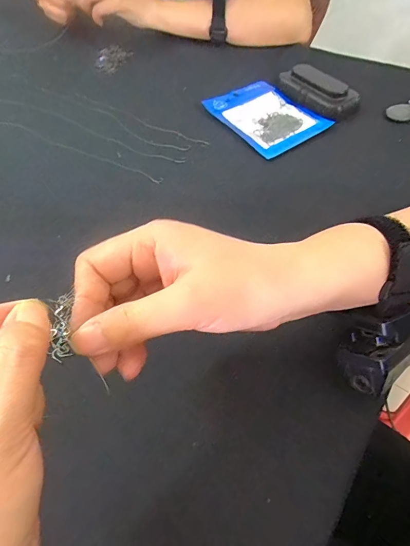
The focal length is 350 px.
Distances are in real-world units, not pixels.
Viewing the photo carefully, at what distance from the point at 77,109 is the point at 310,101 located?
0.991ft

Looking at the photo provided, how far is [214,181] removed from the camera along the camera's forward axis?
1.233 feet

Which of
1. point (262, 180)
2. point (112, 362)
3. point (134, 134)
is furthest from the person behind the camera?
point (134, 134)

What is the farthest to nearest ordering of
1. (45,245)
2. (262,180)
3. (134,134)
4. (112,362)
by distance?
(134,134) > (262,180) > (45,245) > (112,362)

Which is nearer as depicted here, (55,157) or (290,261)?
(290,261)

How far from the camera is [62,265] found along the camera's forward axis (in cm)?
32.0

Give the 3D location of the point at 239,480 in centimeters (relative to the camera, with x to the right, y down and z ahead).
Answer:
(2.8, 16.8, 28.7)

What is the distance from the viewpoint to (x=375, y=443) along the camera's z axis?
42.6 centimetres

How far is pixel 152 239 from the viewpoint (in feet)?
0.595

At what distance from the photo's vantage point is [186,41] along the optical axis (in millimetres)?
572

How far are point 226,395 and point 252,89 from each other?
388 mm

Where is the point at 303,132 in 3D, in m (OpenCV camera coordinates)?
(0.114, -0.163, 0.412)

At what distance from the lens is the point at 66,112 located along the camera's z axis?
467mm

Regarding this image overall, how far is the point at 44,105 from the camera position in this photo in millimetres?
479

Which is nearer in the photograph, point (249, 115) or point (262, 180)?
point (262, 180)

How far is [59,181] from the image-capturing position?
39.0 cm

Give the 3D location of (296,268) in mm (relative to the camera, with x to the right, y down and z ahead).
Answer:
(50, -2, 193)

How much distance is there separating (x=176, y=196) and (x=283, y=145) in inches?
5.58

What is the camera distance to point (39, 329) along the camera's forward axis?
0.489 ft

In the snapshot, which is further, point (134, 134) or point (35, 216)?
point (134, 134)

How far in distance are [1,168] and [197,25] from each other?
37.1 cm

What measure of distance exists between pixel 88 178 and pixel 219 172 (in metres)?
0.144

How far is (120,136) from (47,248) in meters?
0.177
